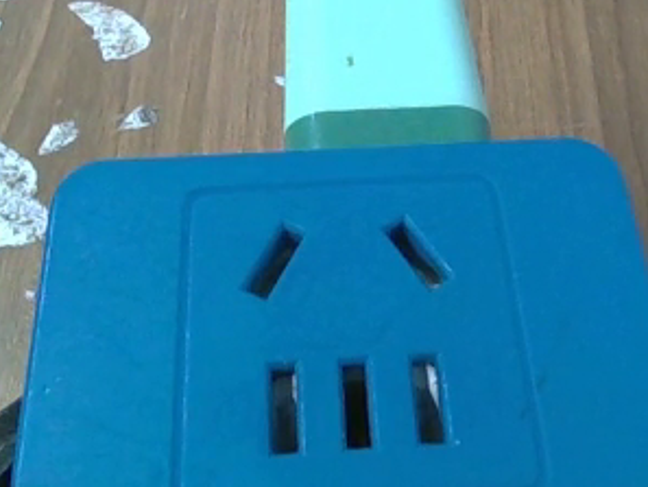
<question>Would point x=629, y=49 be farther from the viewpoint than point x=389, y=444? True or false?</question>
<answer>true</answer>
<question>How much distance separates the camera from point x=210, y=409?</question>
<answer>~7.6 centimeters</answer>
<question>Depth estimate for point x=53, y=300, please.</question>
<answer>~8.1 centimeters</answer>
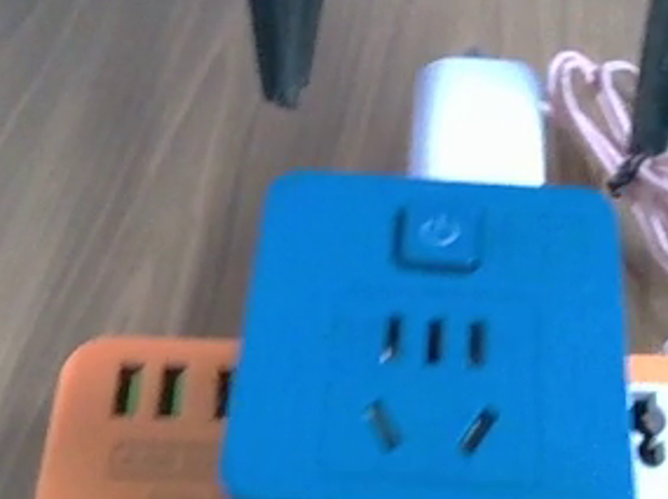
<question>Would point x=280, y=59 be farther from the viewpoint than point x=80, y=130? True or false?</question>
<answer>false</answer>
<question>How much distance separates the camera from point x=191, y=361?</question>
<answer>~20.3 centimeters</answer>
<question>Depth estimate for point x=181, y=383, please.</question>
<answer>~20.5 centimeters</answer>
